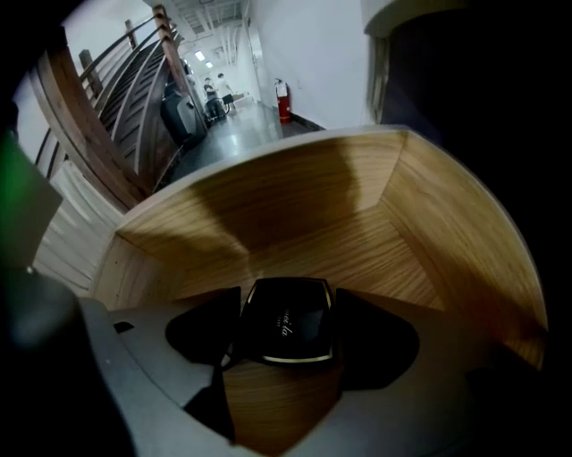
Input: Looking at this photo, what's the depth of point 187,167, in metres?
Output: 1.08 m
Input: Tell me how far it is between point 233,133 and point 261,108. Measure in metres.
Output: 1.37 m
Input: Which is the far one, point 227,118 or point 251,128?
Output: Point 227,118
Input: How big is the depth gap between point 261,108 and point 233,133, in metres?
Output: 0.72 m
